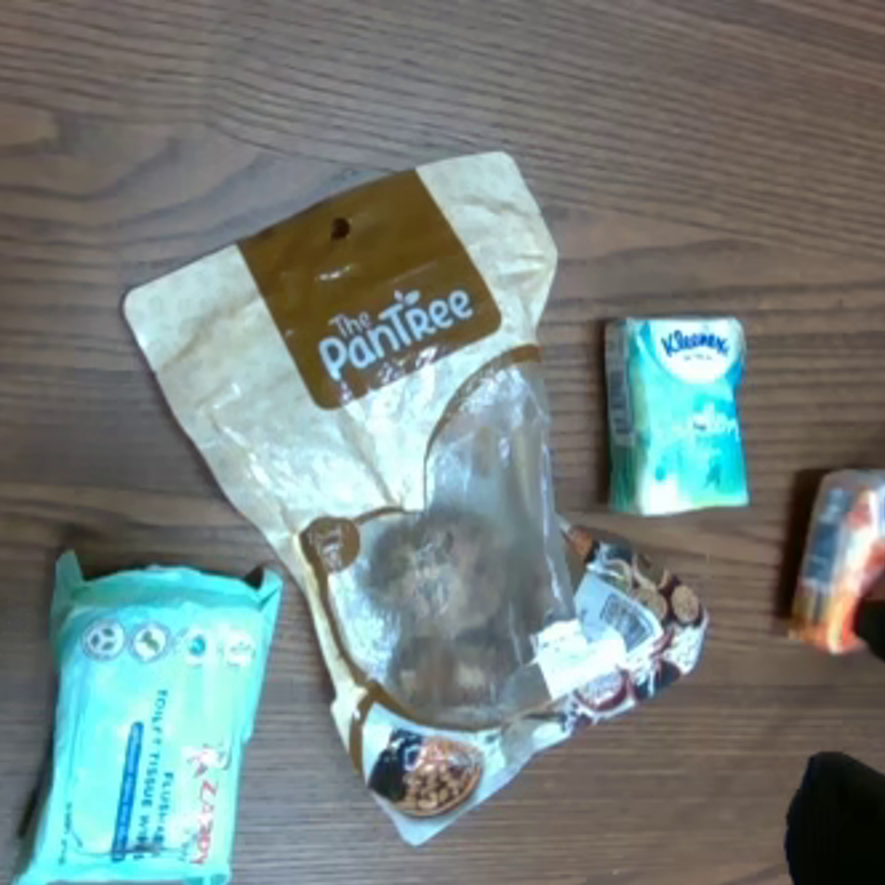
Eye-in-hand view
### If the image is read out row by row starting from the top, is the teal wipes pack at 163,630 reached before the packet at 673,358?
no

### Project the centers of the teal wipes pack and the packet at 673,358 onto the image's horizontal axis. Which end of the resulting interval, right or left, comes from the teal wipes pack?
left

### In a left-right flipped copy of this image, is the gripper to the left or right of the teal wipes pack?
left

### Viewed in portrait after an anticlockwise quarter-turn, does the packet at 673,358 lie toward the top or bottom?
top

